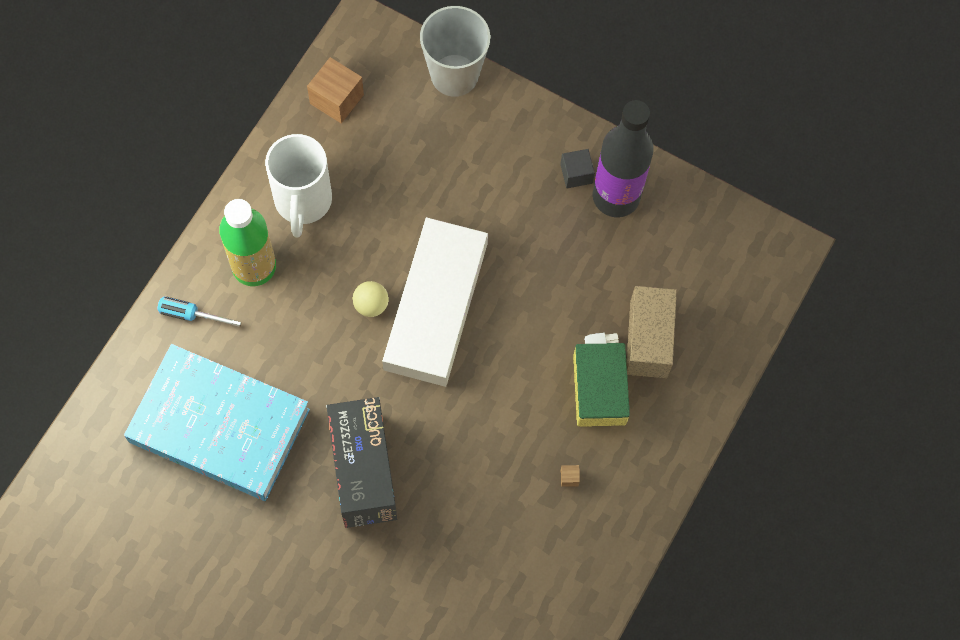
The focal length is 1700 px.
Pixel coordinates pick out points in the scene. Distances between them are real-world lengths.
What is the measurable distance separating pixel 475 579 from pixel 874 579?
1.10m

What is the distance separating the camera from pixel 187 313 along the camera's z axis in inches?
79.64

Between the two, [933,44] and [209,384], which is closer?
[209,384]

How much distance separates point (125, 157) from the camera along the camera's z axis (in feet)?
9.99

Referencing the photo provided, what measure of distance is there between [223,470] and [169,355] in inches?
6.11

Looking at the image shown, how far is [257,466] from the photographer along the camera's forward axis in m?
1.95

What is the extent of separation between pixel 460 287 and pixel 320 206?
200mm

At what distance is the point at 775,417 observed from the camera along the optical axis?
2.91 m

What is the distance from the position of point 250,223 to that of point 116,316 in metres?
1.09

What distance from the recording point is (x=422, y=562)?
195.0 centimetres

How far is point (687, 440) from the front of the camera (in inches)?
78.91

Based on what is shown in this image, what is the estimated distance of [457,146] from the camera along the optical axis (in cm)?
212.4

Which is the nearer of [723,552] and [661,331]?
[661,331]

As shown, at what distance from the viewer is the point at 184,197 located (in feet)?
9.91

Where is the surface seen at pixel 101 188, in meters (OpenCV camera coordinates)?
(-0.675, -0.234, 3.023)

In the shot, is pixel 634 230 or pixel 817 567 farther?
pixel 817 567

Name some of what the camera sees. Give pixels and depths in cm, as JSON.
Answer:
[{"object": "box", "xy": [651, 332], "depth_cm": 198.9}]

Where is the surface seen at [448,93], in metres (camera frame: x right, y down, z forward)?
(-0.040, -0.286, 2.139)
